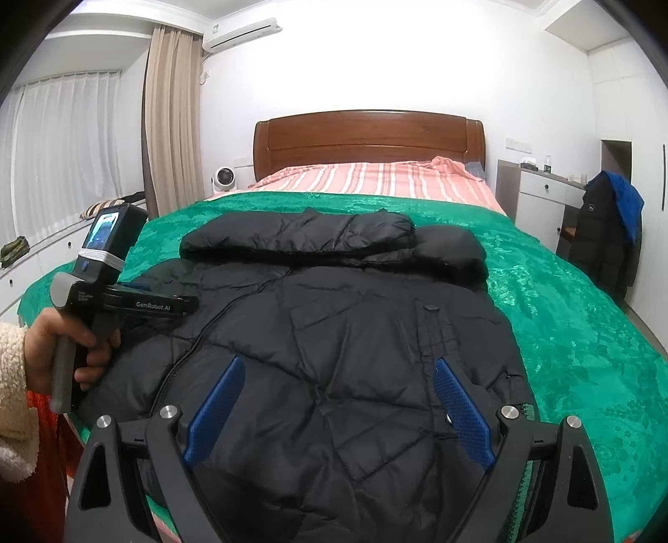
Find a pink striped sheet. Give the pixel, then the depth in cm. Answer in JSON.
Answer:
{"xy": [375, 179], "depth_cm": 135.8}

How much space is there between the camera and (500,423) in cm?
6.2

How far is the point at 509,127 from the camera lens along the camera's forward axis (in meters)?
1.298

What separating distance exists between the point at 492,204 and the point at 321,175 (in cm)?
98.0

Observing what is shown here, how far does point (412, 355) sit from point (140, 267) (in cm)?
51.3

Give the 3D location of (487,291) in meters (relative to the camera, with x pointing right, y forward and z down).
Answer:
(0.188, 0.286, 0.005)

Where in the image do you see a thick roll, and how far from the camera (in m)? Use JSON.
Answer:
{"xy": [334, 242], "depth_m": 0.318}

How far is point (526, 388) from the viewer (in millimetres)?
126

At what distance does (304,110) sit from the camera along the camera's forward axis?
1625 mm

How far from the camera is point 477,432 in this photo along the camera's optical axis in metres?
0.064

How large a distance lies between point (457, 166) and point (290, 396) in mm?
1674

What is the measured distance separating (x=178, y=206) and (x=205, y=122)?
854mm

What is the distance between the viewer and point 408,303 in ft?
0.728

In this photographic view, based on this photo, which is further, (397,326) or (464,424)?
(397,326)

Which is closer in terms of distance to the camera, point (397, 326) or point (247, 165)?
point (397, 326)

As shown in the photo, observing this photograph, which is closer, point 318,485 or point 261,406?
point 318,485

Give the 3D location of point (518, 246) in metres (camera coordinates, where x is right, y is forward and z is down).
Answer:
(0.377, 0.437, -0.087)

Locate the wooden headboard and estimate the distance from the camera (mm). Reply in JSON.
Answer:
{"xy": [370, 139], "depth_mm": 1565}

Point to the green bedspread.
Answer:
[585,334]

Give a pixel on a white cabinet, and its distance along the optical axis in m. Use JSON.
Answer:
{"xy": [538, 200], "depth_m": 1.138}

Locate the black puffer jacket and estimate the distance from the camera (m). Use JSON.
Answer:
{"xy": [334, 334], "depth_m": 0.191}

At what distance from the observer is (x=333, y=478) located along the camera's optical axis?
100mm

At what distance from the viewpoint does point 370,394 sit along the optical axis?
0.151 meters
